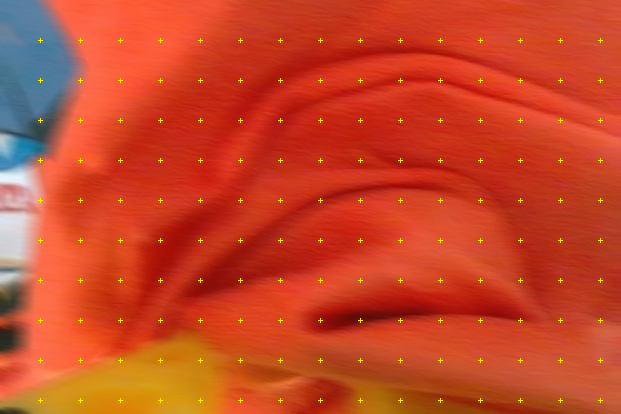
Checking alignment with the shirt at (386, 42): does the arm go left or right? right
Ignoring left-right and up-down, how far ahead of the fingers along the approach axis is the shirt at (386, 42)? 1.3 cm
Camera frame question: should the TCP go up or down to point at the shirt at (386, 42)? up
